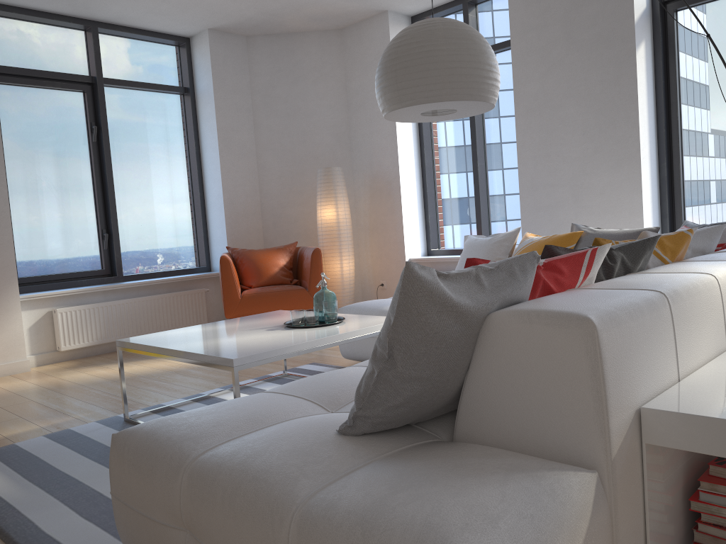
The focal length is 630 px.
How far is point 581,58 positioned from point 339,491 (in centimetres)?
442

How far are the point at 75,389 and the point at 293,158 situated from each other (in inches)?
130

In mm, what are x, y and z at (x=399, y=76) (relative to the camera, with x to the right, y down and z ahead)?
(163, -878, 2815)

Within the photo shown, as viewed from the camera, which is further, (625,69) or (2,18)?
(2,18)

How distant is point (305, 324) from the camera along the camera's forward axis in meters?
3.34

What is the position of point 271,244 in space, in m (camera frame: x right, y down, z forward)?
(-0.96, -0.29, 6.64)

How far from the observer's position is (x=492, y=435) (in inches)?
57.9

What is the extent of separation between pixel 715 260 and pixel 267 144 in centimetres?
505

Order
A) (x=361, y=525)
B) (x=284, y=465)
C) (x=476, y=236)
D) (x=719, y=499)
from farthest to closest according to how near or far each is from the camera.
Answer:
(x=476, y=236) > (x=719, y=499) > (x=284, y=465) > (x=361, y=525)

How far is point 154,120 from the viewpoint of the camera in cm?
627

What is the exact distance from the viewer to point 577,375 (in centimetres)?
131

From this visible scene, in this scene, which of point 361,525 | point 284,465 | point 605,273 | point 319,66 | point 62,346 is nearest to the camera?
point 361,525

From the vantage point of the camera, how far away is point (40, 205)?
5.50 m

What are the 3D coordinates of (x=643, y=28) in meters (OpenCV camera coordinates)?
(2.04, -1.78, 4.58)

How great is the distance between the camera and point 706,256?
2382 millimetres

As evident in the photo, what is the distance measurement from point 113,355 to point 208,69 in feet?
9.55

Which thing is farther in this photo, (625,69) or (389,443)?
(625,69)

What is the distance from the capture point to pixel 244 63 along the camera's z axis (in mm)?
6479

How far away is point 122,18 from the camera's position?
226 inches

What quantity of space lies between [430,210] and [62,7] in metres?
3.78

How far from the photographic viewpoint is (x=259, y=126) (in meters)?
6.55

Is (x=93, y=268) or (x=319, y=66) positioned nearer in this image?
(x=93, y=268)

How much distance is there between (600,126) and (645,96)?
37 cm
